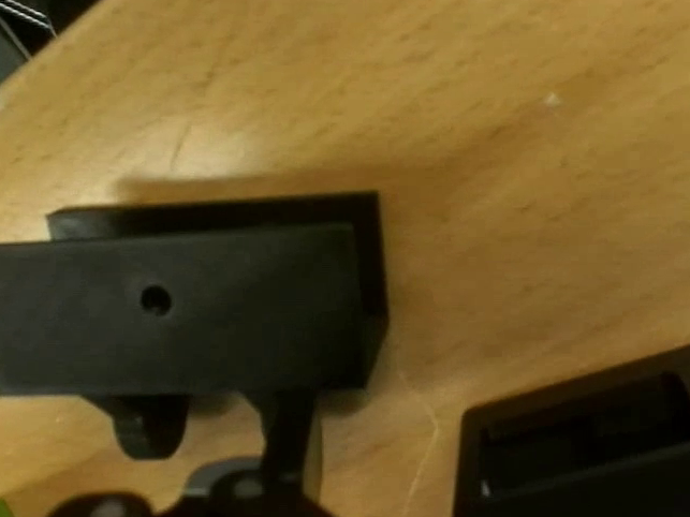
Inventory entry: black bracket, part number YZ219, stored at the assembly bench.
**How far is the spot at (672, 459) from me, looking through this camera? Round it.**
About 0.13 metres from the camera.

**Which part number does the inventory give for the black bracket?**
The inventory gives the part number YZ219.

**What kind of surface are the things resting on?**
They are resting on a light brown surface with a wood grain.

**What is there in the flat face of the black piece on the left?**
There is a small round hole in it.

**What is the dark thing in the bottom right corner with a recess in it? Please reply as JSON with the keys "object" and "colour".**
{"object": "box-like item with a recessed opening", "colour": "black"}

